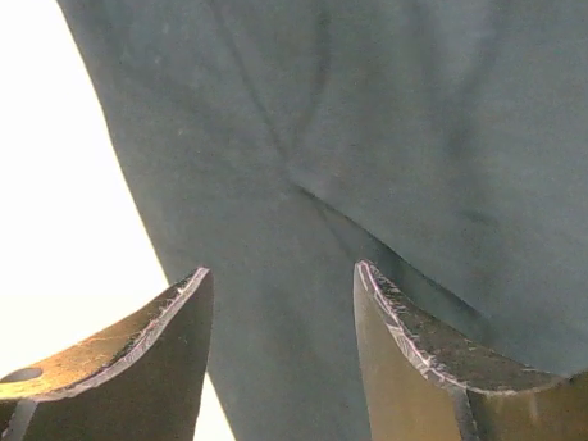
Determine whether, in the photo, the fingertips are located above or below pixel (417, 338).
above
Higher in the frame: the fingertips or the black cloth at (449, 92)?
the black cloth at (449, 92)
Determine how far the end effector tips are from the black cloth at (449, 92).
9.7 centimetres
